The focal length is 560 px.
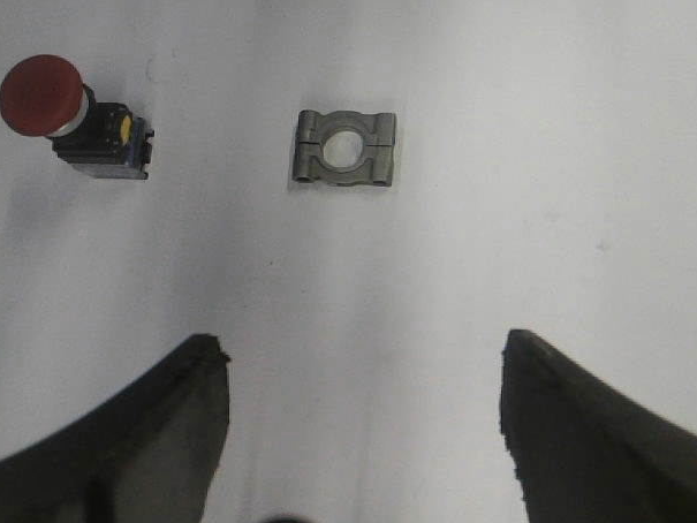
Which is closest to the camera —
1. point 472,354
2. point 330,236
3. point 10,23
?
point 472,354

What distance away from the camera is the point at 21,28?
34.9 centimetres

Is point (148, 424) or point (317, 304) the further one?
point (317, 304)

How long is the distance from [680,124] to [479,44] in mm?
111

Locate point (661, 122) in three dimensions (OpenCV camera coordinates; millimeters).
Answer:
(160, -71, 286)

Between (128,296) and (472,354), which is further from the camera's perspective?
(128,296)

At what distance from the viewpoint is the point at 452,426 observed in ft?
0.898

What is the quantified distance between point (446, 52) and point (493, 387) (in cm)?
18.1

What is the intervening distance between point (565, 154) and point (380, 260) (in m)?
0.110

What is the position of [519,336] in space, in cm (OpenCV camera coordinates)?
(3.3, 1.4, 10.9)

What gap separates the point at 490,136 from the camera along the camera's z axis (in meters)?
0.297

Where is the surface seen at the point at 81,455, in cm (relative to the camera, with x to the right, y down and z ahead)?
(-3.4, 2.4, 7.3)

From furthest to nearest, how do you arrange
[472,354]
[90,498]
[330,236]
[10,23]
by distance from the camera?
[10,23] → [330,236] → [472,354] → [90,498]

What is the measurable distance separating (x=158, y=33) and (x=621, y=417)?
1.103ft

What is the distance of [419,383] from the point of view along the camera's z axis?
0.279m

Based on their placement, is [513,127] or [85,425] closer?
[85,425]

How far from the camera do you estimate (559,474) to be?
0.091 meters

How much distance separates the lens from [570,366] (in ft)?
0.318

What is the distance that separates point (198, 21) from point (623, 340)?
291 mm

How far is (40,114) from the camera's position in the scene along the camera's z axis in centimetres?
24.7

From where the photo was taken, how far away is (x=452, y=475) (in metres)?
0.270

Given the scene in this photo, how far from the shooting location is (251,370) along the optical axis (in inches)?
11.48

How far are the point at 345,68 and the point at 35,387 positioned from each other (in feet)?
0.787
